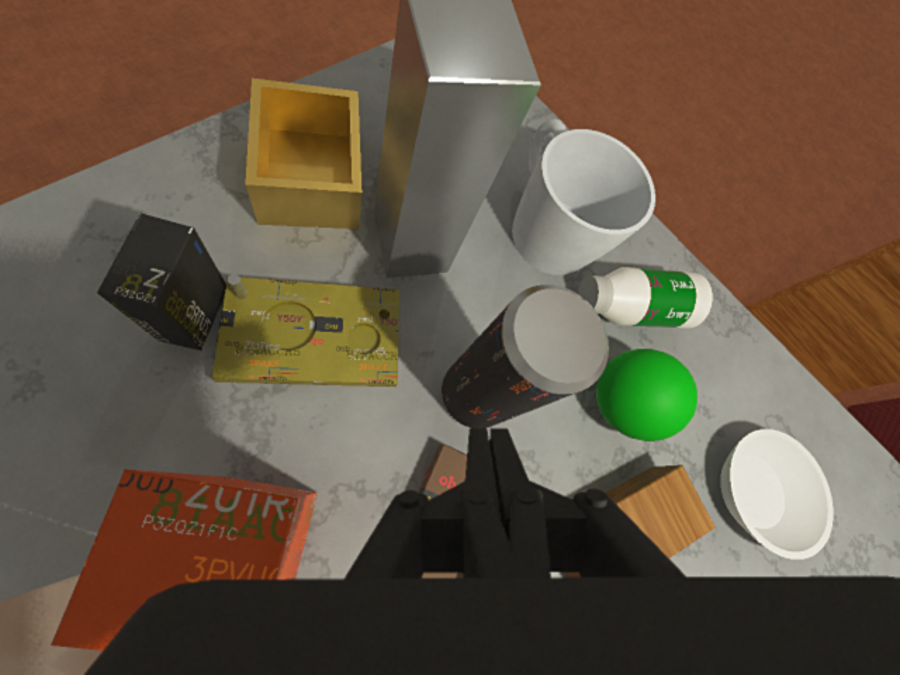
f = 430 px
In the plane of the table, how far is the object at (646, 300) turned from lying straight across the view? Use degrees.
3°
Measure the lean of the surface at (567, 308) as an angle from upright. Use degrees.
90°
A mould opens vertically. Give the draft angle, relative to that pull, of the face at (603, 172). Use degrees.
4°
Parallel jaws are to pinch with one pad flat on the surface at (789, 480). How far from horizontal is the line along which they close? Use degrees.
35°
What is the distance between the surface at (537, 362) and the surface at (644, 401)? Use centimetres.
13 centimetres
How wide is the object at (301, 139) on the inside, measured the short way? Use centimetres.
6 centimetres
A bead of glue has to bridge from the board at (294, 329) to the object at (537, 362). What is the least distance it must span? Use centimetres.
3 centimetres
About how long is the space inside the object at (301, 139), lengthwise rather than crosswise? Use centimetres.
8 centimetres
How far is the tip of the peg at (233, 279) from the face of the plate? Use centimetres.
2 centimetres
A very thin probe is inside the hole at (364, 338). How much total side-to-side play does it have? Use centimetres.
2 centimetres
